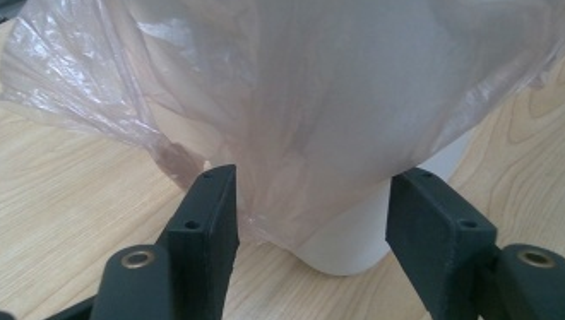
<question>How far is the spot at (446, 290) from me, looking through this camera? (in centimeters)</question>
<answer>roughly 7.6 centimetres</answer>
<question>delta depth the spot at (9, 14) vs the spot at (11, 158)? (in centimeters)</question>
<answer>roughly 152.4 centimetres</answer>
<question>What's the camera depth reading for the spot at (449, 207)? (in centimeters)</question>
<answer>roughly 7.9 centimetres</answer>
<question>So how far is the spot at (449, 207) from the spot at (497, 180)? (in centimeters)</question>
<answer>roughly 14.9 centimetres</answer>
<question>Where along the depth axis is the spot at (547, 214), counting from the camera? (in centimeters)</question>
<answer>roughly 18.7 centimetres</answer>
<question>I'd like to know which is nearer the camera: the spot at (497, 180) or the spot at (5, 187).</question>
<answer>the spot at (497, 180)</answer>
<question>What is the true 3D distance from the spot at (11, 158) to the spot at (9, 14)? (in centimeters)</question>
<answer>roughly 202.8 centimetres</answer>
